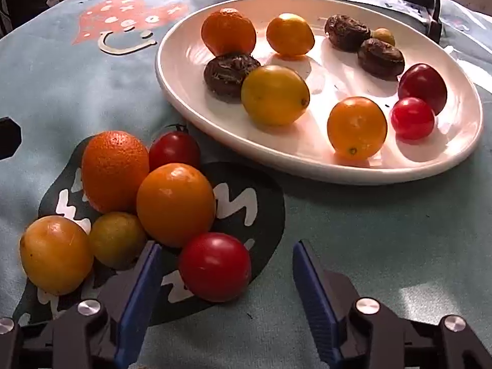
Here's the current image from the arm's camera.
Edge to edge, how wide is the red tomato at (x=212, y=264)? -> 30 mm
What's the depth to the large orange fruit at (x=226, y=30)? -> 216 mm
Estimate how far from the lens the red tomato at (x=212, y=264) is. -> 118 mm
